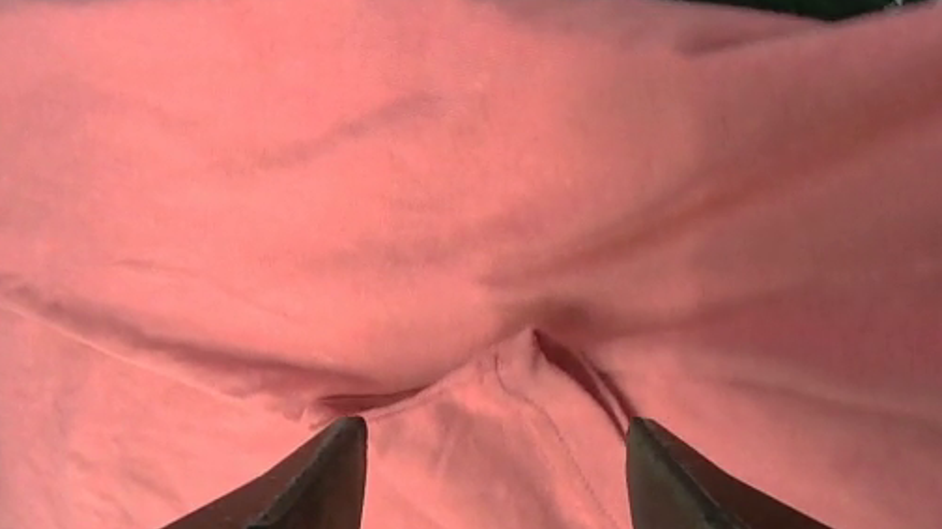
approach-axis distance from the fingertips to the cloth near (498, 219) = 2.6 inches.
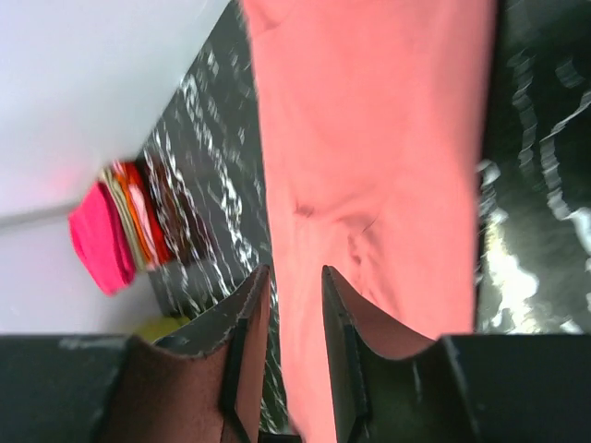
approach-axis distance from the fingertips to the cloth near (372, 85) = 7.7 inches.
